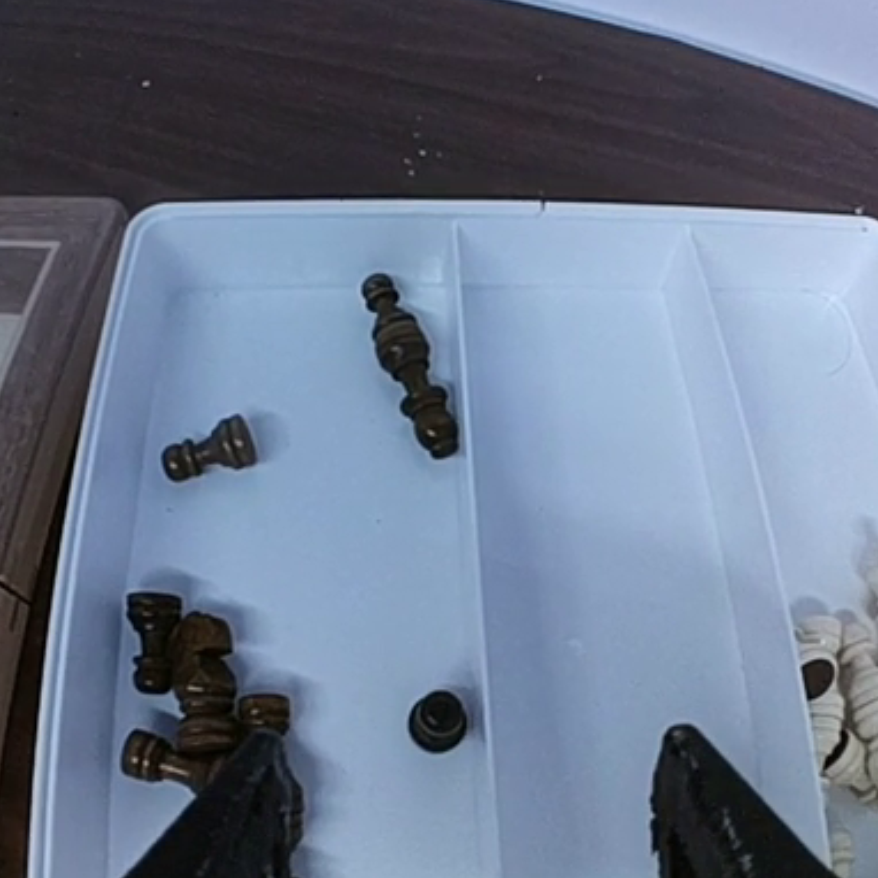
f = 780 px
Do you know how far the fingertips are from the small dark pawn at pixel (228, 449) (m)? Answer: About 0.149 m.
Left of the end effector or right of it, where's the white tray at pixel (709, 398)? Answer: Right.
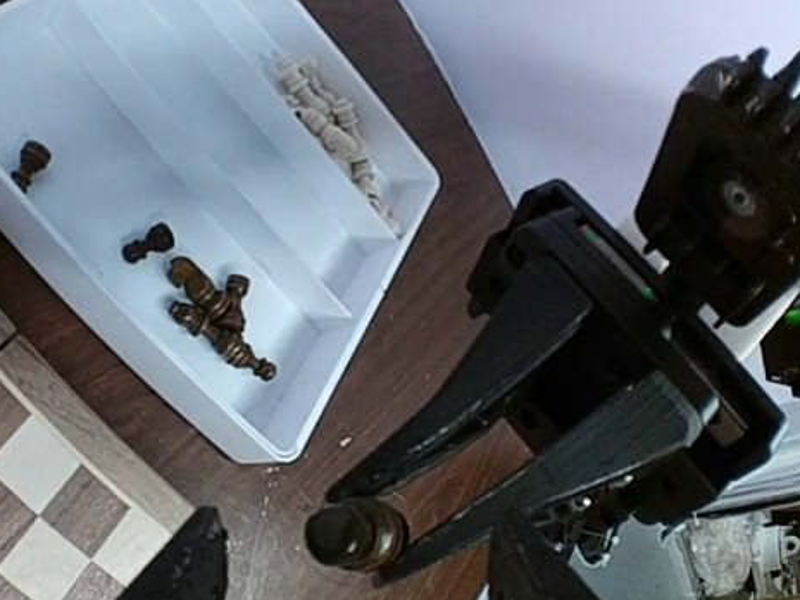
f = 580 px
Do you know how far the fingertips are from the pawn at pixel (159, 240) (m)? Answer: About 0.233 m.
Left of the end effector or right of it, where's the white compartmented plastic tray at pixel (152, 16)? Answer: Left.
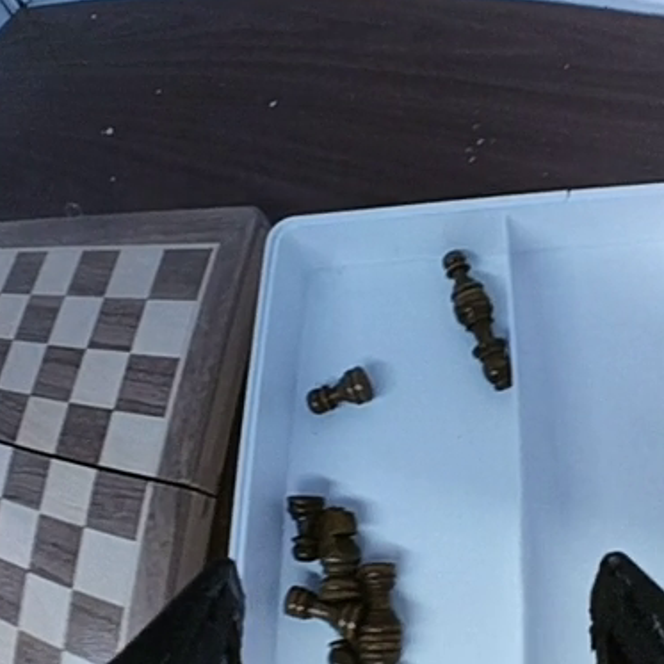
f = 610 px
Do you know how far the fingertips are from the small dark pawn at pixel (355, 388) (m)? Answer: About 0.159 m.
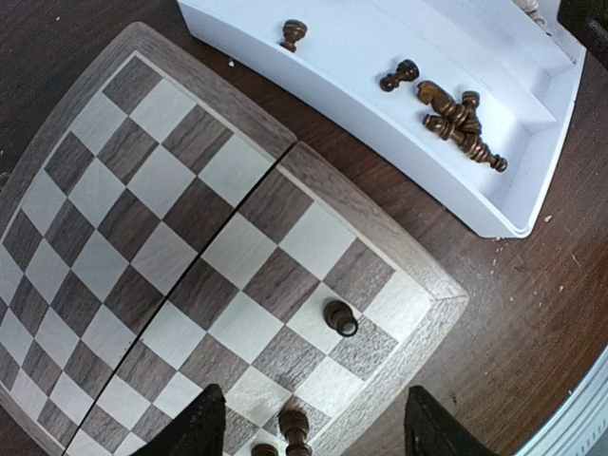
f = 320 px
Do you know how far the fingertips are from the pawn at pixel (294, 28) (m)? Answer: About 0.208 m.
